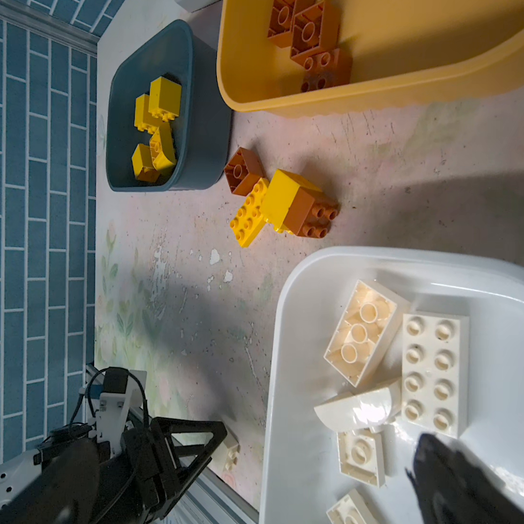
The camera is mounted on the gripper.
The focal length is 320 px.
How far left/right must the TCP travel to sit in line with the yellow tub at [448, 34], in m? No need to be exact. Looks like 0.13 m right.
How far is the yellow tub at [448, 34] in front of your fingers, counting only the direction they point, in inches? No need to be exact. Estimated 7 in.
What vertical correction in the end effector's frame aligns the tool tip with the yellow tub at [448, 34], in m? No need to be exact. Move the gripper 0.12 m up.
